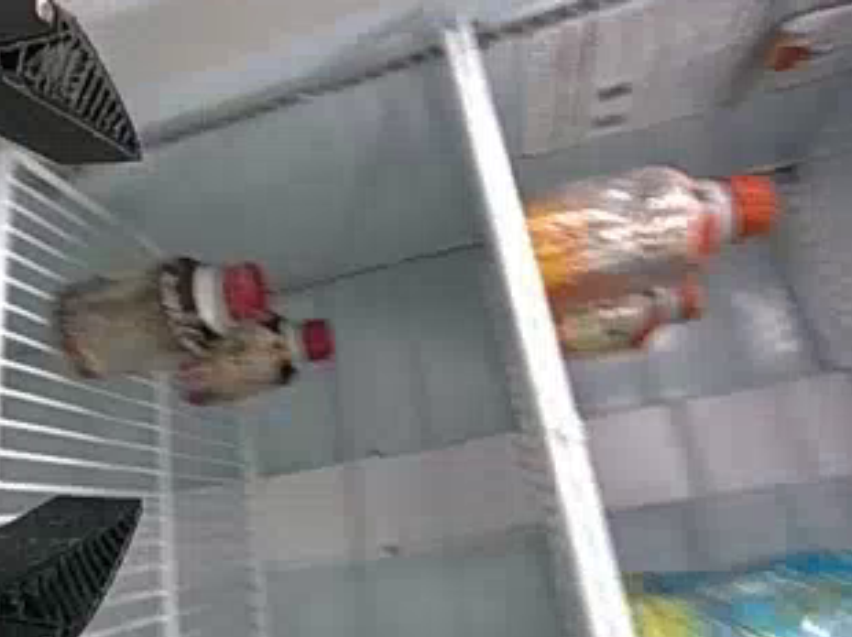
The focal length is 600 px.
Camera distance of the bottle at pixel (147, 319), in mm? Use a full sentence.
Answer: The distance between the lens and the bottle at pixel (147, 319) is 352 mm.
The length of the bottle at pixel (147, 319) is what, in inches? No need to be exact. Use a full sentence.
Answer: The longest side of the bottle at pixel (147, 319) is approximately 5 in.
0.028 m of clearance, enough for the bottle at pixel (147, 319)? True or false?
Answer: false
